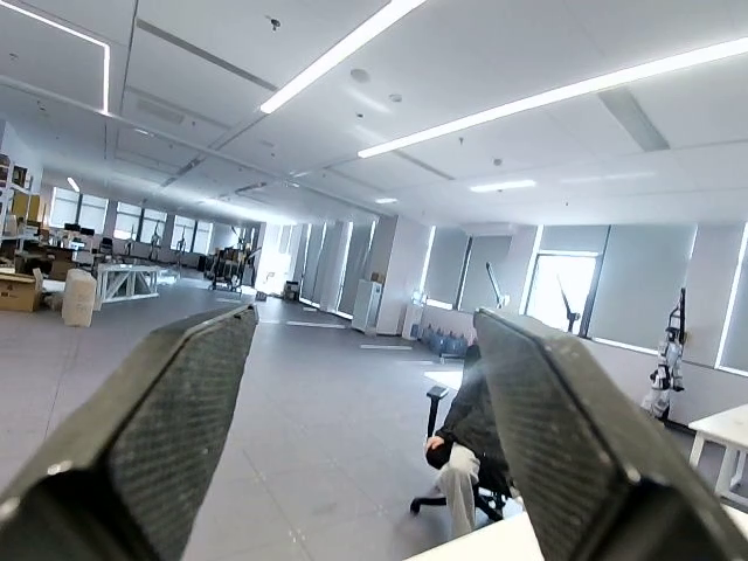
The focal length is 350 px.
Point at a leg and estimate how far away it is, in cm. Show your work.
Position in the image: (458, 476)
Opposite edges: (441, 489), (473, 491)
Size in pixels = √((473 - 441)² + (491 - 489)²) = 32 px
True size ≈ 11.6 cm
Distance from the camera = focal length × true size / size in pixels = 350 × 11.6 / 32 = 126.9 cm
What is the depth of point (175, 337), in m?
0.067
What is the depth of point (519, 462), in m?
0.074
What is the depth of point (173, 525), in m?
0.062
